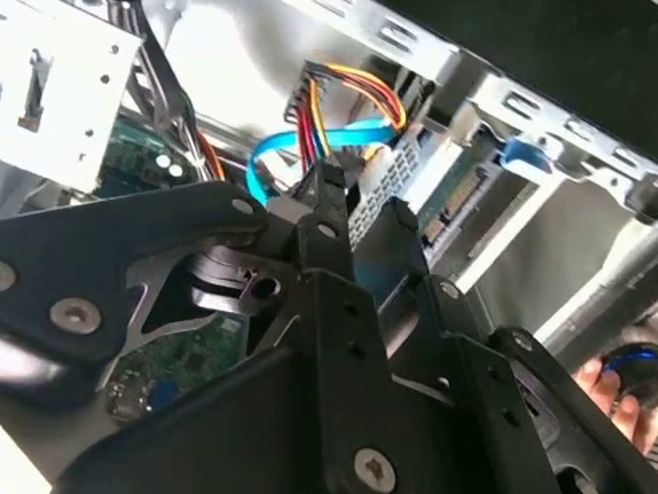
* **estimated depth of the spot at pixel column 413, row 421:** 84 mm
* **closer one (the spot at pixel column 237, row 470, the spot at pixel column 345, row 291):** the spot at pixel column 237, row 470
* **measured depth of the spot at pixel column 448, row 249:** 225 mm
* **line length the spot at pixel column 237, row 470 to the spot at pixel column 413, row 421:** 32 mm
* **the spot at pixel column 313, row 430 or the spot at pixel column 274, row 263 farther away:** the spot at pixel column 274, row 263
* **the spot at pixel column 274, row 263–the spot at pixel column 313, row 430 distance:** 45 mm
